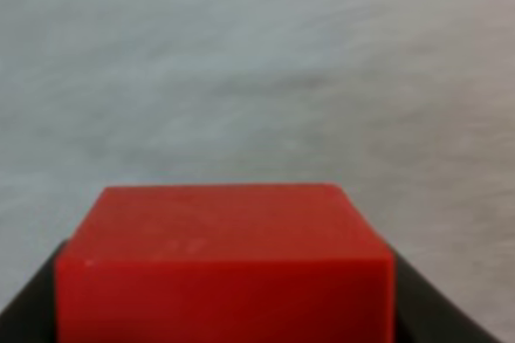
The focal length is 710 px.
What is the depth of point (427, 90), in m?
0.384
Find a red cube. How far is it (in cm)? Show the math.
Pixel: (237, 288)
Edge pixels: (56, 289), (392, 289)
Span in pixels = 392 − 56 = 336 px
Physical span ≈ 4.3 cm
Distance from the camera = focal length × physical span / span in pixels = 710 × 4.3 / 336 = 9.1 cm
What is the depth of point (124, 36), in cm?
39.8
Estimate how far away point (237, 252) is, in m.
0.093
